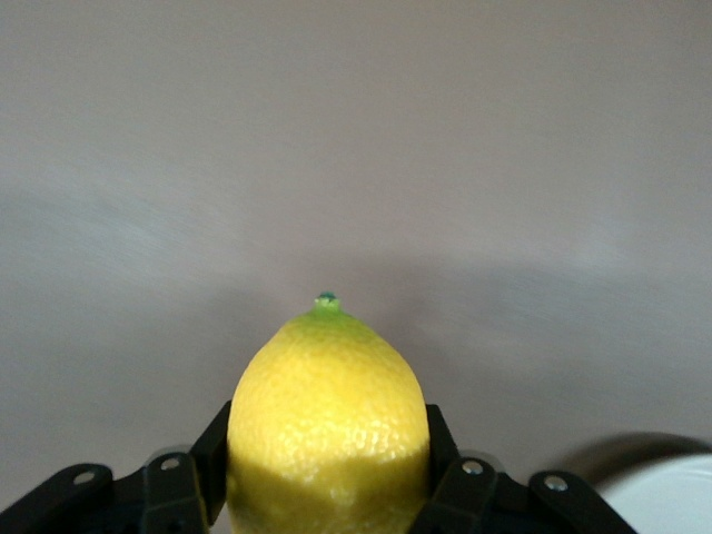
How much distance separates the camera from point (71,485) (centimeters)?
10.0 cm from the camera.
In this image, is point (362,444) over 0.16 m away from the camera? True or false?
false
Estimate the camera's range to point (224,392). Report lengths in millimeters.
Roughly 209 mm from the viewpoint.
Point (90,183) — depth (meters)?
That's 0.202 m.
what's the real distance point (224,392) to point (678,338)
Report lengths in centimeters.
I get 23.8 cm.
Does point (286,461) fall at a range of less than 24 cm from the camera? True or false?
true
